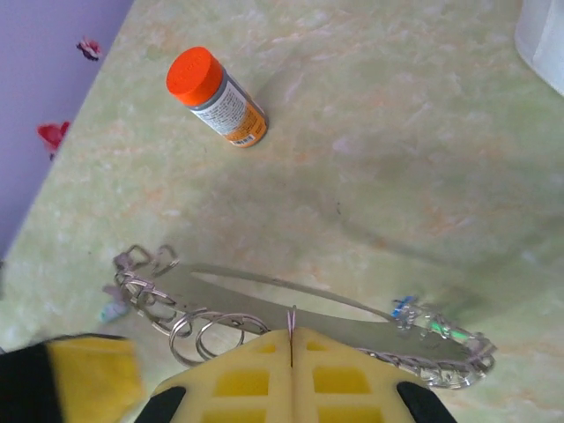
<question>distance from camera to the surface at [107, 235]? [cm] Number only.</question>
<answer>45.4</answer>
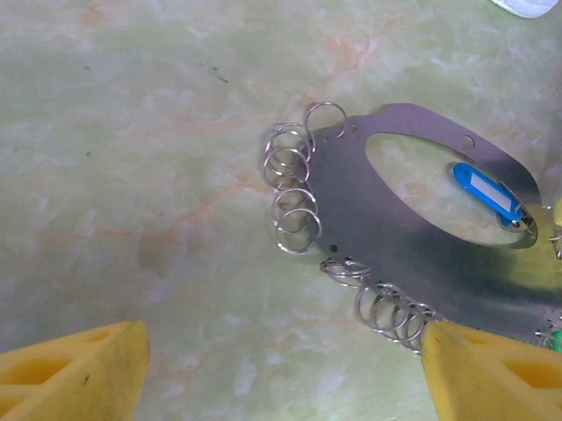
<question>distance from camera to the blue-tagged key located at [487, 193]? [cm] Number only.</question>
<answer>20.0</answer>
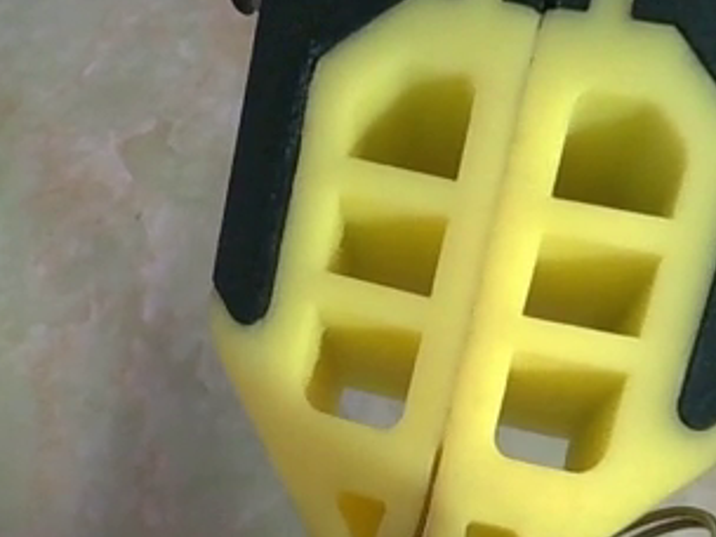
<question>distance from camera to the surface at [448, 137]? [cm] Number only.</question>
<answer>9.4</answer>
